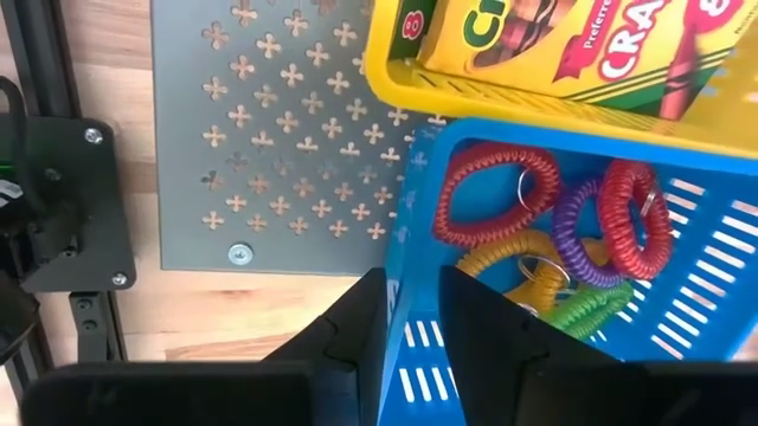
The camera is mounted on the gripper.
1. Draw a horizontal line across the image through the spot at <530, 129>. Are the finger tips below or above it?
below
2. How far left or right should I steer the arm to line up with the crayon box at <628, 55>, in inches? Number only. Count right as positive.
+2.7
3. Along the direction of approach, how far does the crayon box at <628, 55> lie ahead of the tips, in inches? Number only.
1.4
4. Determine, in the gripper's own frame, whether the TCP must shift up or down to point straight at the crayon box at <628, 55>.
up
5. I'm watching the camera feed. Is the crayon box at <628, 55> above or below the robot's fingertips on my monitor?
above
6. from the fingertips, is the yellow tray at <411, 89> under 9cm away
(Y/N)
Y
